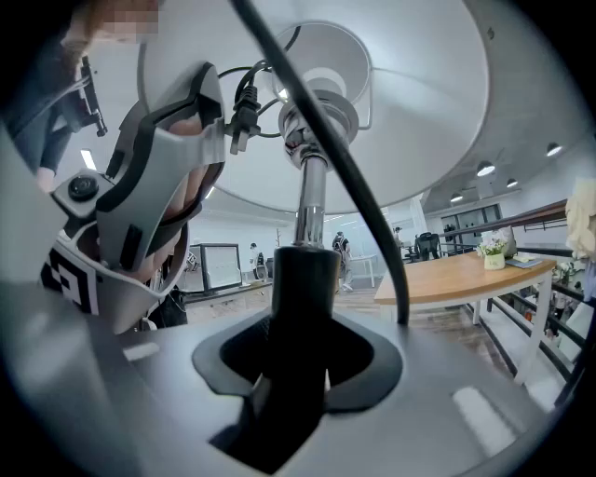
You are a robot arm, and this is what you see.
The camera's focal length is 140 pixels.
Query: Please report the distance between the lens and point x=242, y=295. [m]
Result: 1.17
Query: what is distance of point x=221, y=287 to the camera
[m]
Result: 1.12
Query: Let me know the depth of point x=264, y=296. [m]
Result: 3.55
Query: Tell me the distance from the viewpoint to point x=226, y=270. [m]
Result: 1.21
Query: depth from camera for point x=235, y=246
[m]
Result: 1.36
